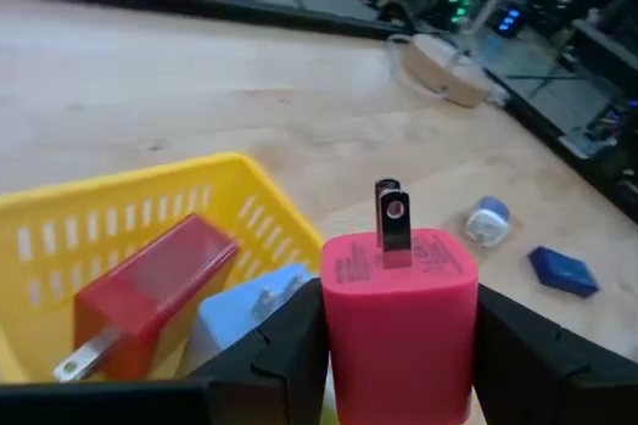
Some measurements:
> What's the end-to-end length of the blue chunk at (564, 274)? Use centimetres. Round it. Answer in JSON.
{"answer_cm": 6}
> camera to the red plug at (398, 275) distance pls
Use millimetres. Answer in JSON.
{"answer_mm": 83}
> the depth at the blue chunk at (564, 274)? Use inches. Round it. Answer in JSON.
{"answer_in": 14}
